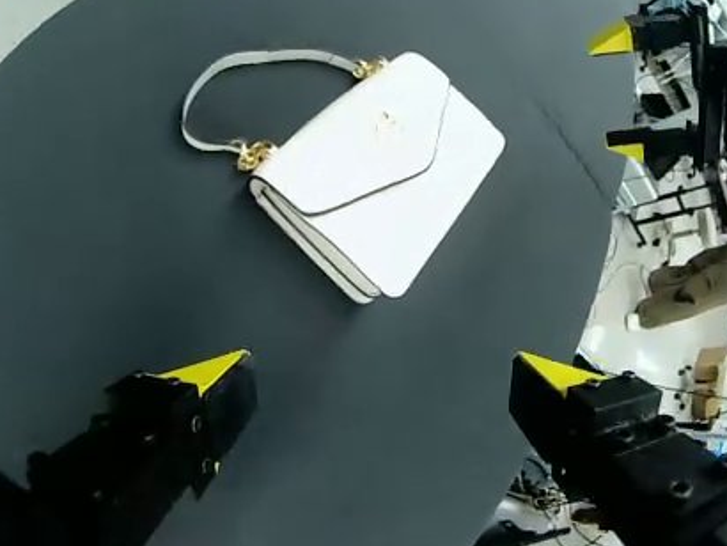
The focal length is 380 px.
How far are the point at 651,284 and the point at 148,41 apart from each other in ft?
9.079

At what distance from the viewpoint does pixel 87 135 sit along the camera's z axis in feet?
0.749

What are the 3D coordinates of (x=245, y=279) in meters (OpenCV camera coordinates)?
(-0.090, 0.006, 0.278)

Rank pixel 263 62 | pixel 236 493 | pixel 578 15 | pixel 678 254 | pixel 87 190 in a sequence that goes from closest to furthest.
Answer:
1. pixel 87 190
2. pixel 236 493
3. pixel 263 62
4. pixel 578 15
5. pixel 678 254

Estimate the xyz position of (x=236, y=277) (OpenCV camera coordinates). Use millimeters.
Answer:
(-96, 5, 275)

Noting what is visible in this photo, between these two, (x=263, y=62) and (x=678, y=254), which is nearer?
(x=263, y=62)

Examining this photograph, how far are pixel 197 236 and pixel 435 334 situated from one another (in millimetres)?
223

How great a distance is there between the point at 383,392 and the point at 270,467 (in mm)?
116

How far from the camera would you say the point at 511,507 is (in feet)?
2.912

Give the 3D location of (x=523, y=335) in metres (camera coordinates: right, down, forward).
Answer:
(0.178, 0.074, 0.392)

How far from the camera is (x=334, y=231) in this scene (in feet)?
0.825

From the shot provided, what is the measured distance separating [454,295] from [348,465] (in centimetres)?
18.7

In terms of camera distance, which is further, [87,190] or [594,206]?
[594,206]

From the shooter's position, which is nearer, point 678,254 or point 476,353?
point 476,353

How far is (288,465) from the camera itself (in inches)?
10.78

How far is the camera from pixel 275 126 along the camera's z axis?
298 millimetres

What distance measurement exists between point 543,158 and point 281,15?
37.1 centimetres

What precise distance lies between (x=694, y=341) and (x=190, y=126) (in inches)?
157.24

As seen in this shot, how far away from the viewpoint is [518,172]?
418 millimetres

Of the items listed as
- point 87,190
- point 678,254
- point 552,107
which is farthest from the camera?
point 678,254

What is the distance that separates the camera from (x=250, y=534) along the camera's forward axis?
0.251m

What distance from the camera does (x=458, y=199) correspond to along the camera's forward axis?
0.980 ft

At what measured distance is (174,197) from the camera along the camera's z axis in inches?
10.20
